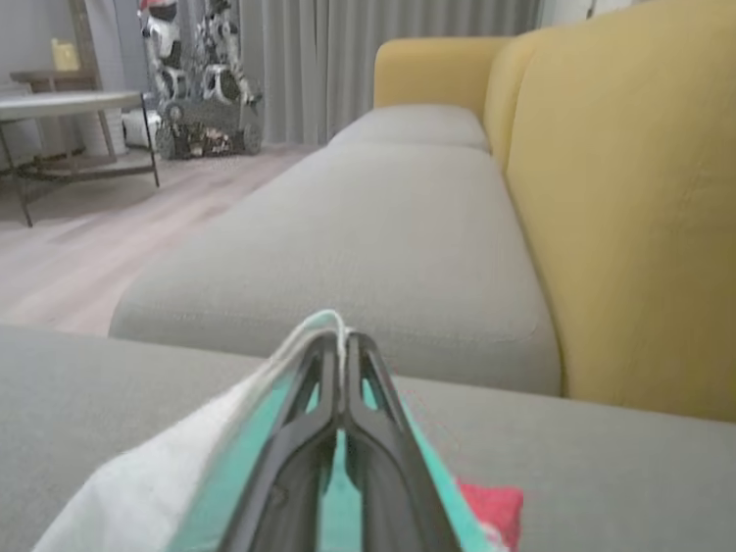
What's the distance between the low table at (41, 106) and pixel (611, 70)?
1.983 metres
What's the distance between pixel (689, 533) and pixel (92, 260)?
1.724 metres
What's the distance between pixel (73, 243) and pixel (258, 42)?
2.433 metres
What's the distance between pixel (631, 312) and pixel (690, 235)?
0.086 metres
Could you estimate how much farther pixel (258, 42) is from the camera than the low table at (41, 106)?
1.769 metres
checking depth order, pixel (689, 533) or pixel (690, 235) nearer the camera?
pixel (689, 533)
